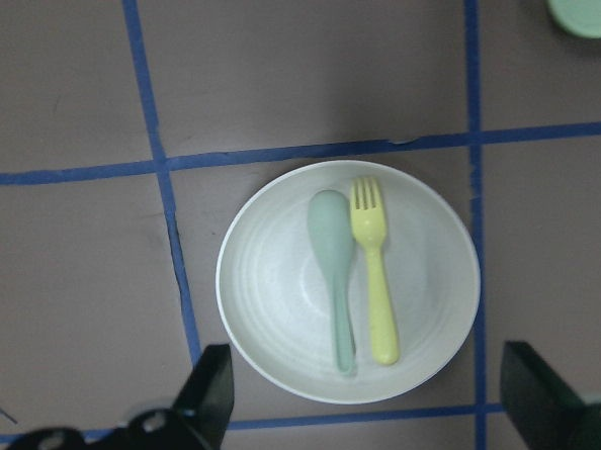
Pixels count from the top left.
Prompt: Sideways distance, fingertips to the fork at (367, 211) in m? No need to be exact. Digits only. Use signs: + is right.
Response: 0.01

Prompt: How far would the fingers have to move in a straight line to touch the spoon at (329, 225) in m? No need to be exact. Digits only.
Response: 0.21

Prompt: What is the depth gap between the gripper fingertips and the fork at (367, 211), along the approach direction only in m? No need to be exact. Digits only.
Response: 0.20

